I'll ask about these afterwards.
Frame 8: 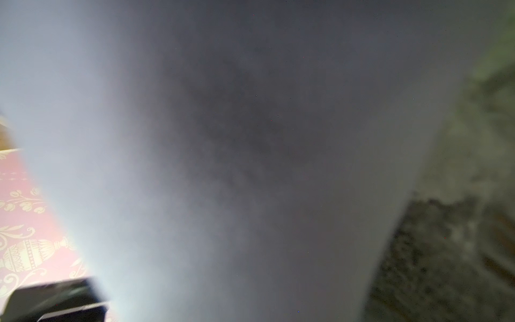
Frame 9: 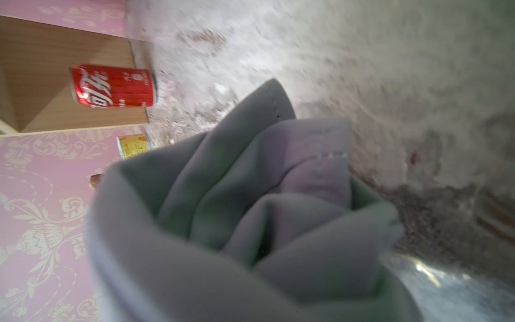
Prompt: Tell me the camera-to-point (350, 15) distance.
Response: 9.0 cm

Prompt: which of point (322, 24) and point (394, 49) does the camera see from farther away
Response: point (322, 24)

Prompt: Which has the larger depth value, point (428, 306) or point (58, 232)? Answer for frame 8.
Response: point (58, 232)

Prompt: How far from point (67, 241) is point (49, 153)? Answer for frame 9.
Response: 25.0 cm

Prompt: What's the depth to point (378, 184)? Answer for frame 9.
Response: 9.4 cm

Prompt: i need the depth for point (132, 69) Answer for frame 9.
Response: 32.1 cm

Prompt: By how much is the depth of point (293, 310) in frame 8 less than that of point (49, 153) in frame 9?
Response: 46.6 cm

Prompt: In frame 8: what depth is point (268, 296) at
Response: 6.4 cm

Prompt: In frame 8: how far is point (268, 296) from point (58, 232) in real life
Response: 81.0 cm

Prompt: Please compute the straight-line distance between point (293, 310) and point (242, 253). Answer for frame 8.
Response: 2.5 cm

